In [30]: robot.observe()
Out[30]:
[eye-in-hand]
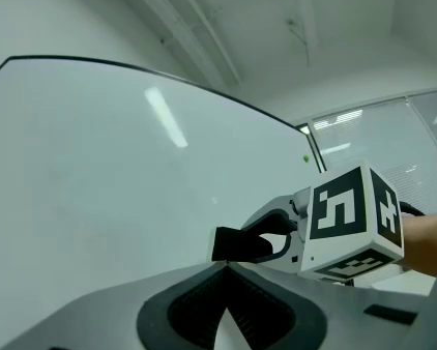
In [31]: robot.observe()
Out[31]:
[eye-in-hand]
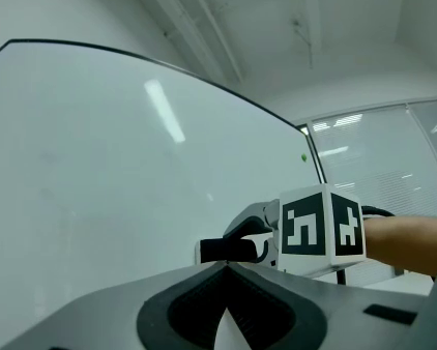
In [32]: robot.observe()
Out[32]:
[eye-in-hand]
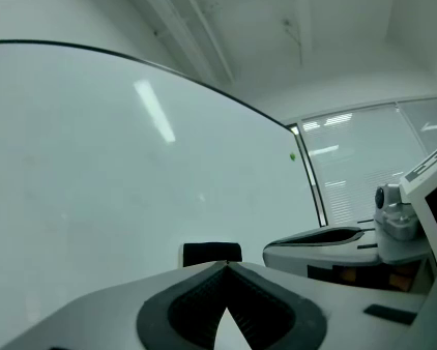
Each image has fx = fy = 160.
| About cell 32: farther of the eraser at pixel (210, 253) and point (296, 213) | Point (296, 213) |
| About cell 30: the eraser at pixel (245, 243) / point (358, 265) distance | 15.2 centimetres |
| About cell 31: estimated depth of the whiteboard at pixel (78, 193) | 18.5 centimetres |
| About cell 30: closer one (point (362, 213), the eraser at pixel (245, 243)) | Point (362, 213) |
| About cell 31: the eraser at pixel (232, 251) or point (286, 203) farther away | The eraser at pixel (232, 251) |
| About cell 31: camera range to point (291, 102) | 166.6 centimetres |
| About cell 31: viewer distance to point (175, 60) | 162.3 centimetres |
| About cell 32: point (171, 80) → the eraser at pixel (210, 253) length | 42.6 centimetres |
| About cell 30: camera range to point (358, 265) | 8.0 centimetres |
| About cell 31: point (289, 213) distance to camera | 13.9 centimetres |
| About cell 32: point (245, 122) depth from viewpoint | 48.8 centimetres |
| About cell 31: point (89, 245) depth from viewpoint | 16.7 centimetres |
